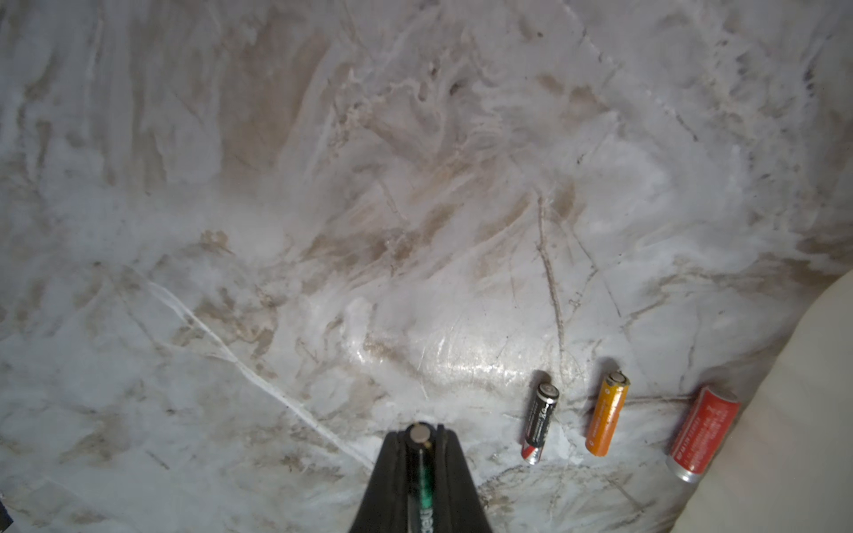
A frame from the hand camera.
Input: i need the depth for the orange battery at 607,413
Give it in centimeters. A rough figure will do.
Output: 15 centimeters
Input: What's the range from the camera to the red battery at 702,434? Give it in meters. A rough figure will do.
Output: 0.14 meters
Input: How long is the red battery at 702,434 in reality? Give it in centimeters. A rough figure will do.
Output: 5 centimeters
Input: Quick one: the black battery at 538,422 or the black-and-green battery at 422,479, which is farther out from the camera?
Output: The black battery
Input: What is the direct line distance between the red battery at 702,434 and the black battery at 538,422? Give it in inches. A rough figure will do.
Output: 3 inches
